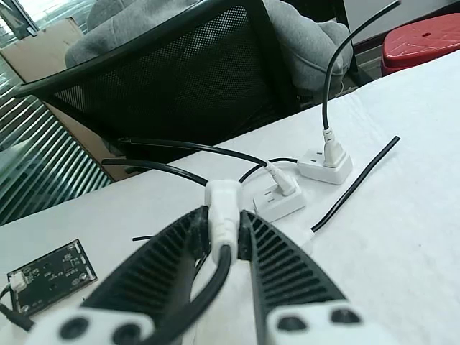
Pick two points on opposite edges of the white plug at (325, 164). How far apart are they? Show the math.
True size ≈ 4.6 cm
Edge pixels: (313, 179), (341, 146)
Size in pixels = √((341 - 313)² + (179 - 146)²) = 43 px
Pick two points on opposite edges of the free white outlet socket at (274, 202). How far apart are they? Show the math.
True size ≈ 4.8 cm
Edge pixels: (256, 211), (301, 190)
Size in pixels = √((301 - 256)² + (211 - 190)²) = 50 px
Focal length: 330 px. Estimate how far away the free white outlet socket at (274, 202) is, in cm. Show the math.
Distance = focal length · true size / size in pixels = 330 · 4.8 / 50 = 31.7 cm
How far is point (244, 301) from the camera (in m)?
0.277
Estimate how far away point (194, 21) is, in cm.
50.0
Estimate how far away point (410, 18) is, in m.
1.738
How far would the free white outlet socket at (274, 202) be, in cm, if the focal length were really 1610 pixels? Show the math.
Distance = focal length · true size / size in pixels = 1610 · 4.8 / 50 = 154.6 cm
